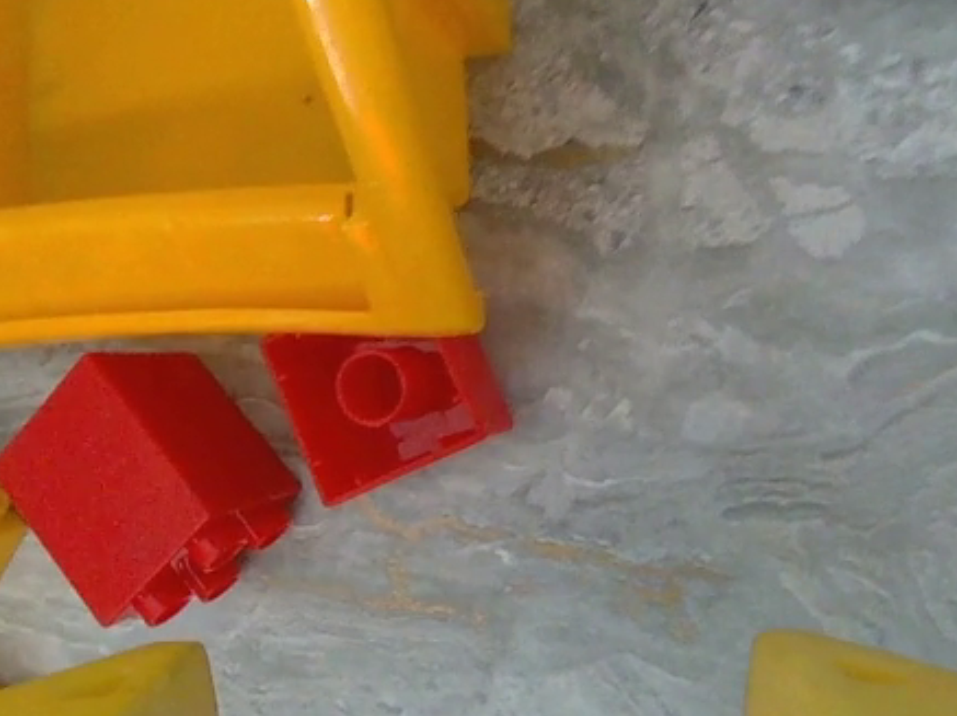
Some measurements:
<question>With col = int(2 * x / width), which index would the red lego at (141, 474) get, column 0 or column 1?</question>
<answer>column 0</answer>
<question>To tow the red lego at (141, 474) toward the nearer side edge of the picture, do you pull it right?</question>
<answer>no</answer>
